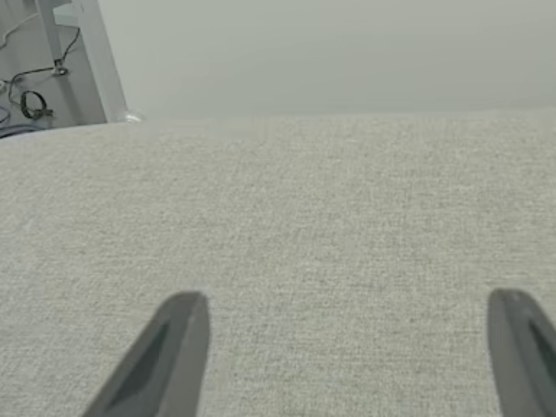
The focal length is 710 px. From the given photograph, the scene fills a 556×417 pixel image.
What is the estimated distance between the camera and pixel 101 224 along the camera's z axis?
1.184ft

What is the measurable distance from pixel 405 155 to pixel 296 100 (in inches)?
14.11

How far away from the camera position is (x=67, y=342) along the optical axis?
285mm

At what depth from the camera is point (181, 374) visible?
88 mm

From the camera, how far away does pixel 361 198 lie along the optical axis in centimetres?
34.5

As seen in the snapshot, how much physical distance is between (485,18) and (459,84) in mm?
67

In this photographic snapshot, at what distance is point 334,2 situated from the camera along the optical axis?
66.3 cm

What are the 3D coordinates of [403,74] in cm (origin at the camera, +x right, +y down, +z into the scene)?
(12.1, -12.8, 68.2)

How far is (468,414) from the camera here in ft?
0.730

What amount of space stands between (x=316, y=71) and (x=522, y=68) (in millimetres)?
195

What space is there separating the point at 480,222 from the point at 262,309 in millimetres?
108

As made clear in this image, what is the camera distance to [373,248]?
307mm

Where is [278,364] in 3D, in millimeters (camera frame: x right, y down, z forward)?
(0, 57, 255)

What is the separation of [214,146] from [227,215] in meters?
0.091

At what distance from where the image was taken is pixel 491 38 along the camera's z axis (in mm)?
640

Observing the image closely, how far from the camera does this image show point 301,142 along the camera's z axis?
42.0cm

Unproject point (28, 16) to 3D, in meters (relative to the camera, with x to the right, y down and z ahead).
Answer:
(-0.724, -0.556, 2.135)
